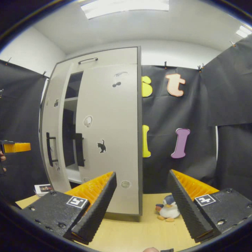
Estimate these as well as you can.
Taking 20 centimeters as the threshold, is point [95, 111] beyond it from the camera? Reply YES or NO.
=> YES.
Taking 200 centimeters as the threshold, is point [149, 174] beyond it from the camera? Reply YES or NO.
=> NO.
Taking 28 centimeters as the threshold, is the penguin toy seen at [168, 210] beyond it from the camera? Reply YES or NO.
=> YES.
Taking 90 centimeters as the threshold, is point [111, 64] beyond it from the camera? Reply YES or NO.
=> NO.
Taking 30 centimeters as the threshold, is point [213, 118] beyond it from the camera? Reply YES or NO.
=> YES.
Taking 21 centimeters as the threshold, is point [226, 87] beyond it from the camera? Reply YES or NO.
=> YES.
